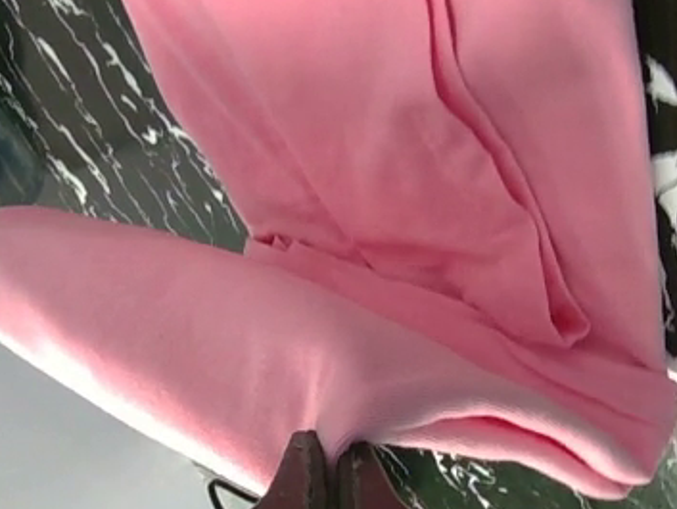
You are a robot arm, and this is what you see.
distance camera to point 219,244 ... 17.7 in
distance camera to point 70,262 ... 9.1 in
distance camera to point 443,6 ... 8.3 in
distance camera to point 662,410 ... 9.2 in
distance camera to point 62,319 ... 8.4 in
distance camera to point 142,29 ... 13.0 in
